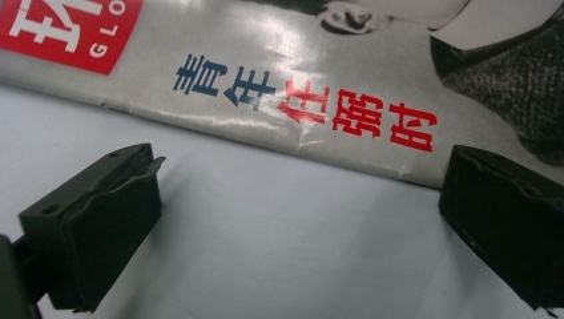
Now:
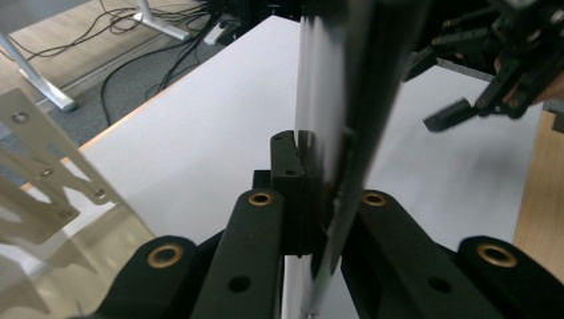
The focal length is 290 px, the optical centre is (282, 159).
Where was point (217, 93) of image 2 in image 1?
out of view
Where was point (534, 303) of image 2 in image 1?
on the gripper
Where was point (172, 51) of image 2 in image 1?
out of view
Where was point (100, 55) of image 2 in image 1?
out of view
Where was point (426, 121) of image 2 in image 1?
out of view
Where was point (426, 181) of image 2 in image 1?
out of view
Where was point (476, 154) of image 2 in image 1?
out of view
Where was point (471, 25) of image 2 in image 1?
out of view
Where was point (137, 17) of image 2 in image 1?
out of view
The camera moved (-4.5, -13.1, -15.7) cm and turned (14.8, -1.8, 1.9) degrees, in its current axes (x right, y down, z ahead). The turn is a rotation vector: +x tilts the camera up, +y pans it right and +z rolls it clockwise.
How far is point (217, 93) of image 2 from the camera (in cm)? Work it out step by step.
Match in image 1: out of view, so can't triangulate
Estimated depth ≈ 46.2 cm
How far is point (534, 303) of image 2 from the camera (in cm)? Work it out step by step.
Match in image 1: it moves with the camera, so can't triangulate
Estimated depth ≈ 4.8 cm
